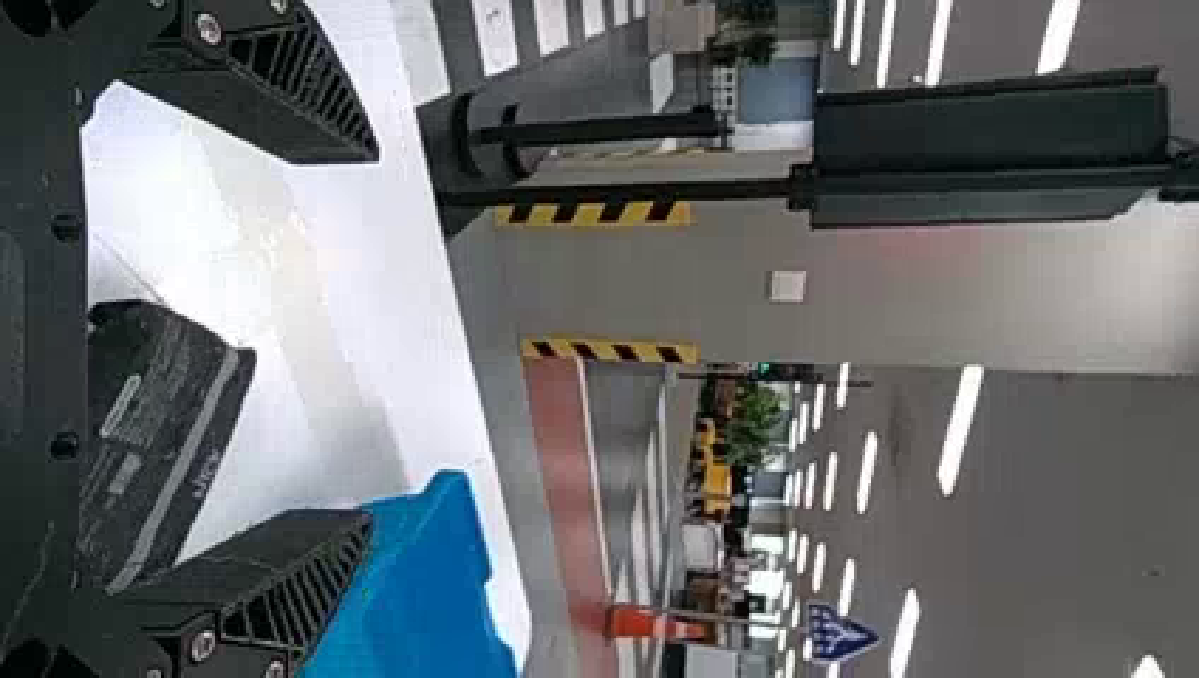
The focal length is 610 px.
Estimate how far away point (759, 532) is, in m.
10.25
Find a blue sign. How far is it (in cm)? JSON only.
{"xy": [844, 639], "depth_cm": 458.7}
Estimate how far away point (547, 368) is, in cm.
335.1
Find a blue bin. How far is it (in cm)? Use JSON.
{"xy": [411, 628], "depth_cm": 47.6}
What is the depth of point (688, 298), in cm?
253.9
